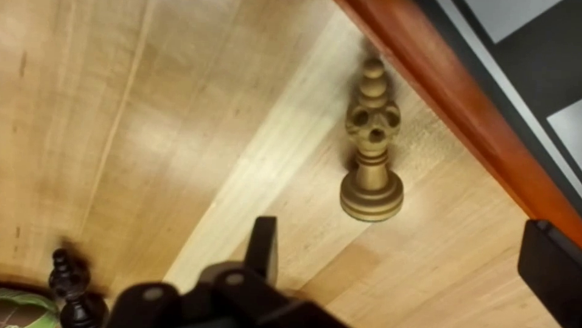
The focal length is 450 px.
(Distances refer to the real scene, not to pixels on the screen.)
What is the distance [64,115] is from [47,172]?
0.136ft

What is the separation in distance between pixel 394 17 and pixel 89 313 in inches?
10.17

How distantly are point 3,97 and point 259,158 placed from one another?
0.349 ft

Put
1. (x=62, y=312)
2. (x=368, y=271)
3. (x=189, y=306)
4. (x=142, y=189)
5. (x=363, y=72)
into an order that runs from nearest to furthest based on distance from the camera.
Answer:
(x=189, y=306)
(x=363, y=72)
(x=142, y=189)
(x=368, y=271)
(x=62, y=312)

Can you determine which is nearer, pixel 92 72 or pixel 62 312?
pixel 92 72

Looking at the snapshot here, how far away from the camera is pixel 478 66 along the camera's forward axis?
14.1cm

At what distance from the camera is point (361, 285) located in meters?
0.271

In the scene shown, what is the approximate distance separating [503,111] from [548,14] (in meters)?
0.035

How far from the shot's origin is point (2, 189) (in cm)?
23.3

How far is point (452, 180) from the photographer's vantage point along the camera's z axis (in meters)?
0.203

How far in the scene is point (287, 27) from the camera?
0.160m

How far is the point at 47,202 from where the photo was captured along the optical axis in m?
0.238

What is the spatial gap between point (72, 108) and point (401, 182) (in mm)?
141

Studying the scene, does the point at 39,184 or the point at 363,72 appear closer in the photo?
the point at 363,72

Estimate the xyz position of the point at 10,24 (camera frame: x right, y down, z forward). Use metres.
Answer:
(-0.099, -0.049, 0.168)

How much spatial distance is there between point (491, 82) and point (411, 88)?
3.2 centimetres

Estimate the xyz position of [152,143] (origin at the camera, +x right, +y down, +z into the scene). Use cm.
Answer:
(-6.1, -0.9, 20.4)

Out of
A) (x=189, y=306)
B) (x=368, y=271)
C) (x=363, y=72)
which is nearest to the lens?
(x=189, y=306)

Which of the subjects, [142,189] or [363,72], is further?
[142,189]

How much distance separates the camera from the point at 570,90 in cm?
14.4

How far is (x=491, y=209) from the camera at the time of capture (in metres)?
0.214

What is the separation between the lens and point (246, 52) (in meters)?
0.168

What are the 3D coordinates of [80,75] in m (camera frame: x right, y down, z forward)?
(-0.082, -0.034, 0.181)
